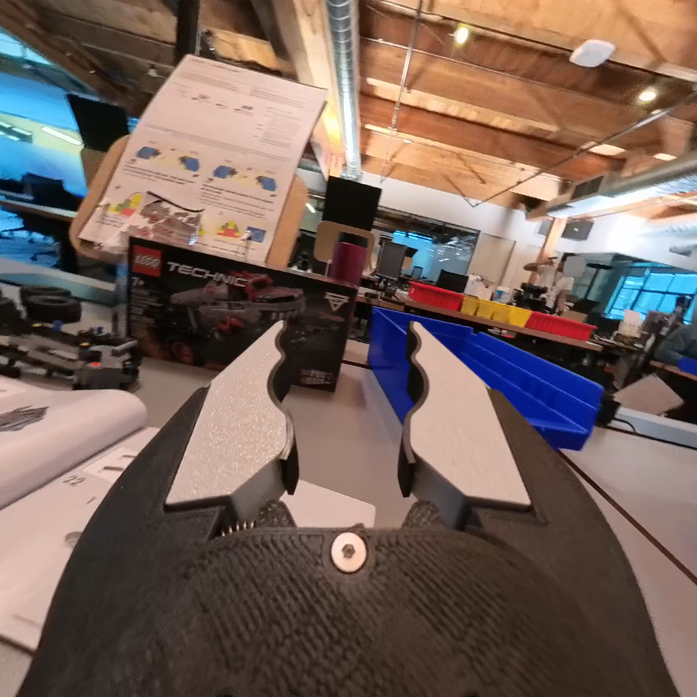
1. How far off is the spot at pixel (x=672, y=70) from whoever took this picture, in centimeters?
254 cm
2. How far off is the spot at pixel (x=392, y=313) from whoever took this picture, in centimeters?
55 cm
3. How far off is the spot at pixel (x=350, y=127) from whoever took this picture, in centimeters?
412 cm
